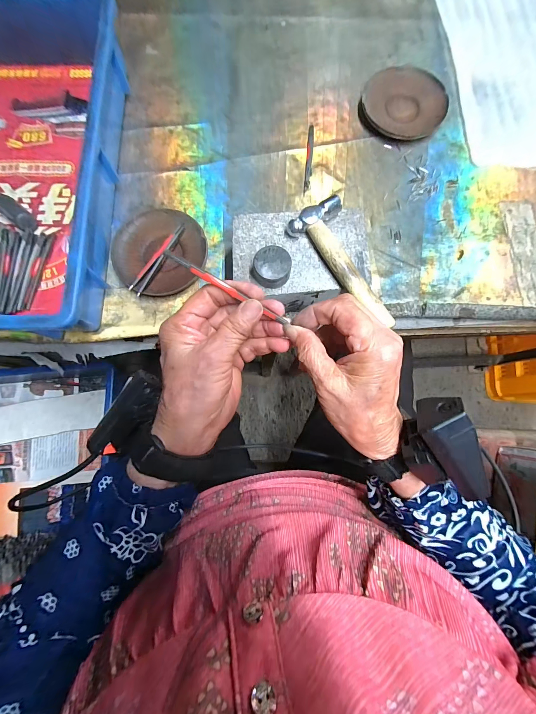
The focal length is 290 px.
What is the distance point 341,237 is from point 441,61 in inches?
14.82

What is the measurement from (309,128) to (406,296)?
27.5 centimetres

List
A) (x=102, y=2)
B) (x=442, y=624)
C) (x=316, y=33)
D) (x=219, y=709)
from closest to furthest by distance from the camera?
(x=219, y=709) → (x=442, y=624) → (x=102, y=2) → (x=316, y=33)

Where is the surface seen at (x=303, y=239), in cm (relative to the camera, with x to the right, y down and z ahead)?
(3.8, -12.7, 31.0)

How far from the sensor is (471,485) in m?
0.19

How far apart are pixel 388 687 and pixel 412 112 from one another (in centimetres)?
58.5

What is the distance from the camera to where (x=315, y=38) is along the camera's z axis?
432mm

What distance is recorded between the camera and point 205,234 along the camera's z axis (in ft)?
1.21

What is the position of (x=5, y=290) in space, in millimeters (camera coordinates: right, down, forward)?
(-318, -81, 346)

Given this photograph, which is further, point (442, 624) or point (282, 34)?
point (282, 34)

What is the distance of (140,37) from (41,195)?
11.45 inches

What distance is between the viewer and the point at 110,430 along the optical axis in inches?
8.68

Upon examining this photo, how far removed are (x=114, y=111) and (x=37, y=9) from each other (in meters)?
0.14

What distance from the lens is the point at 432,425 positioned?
0.18 meters

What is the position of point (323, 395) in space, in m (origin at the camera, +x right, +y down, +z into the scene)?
(0.039, 0.027, 0.203)

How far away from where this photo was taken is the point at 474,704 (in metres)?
0.13

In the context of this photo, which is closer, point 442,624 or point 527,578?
point 442,624

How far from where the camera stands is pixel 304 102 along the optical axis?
16.08 inches

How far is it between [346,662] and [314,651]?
17 mm

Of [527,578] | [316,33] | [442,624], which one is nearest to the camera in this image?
[442,624]

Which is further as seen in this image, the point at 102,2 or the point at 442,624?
the point at 102,2

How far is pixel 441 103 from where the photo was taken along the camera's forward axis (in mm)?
396

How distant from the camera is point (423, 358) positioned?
92.4 cm
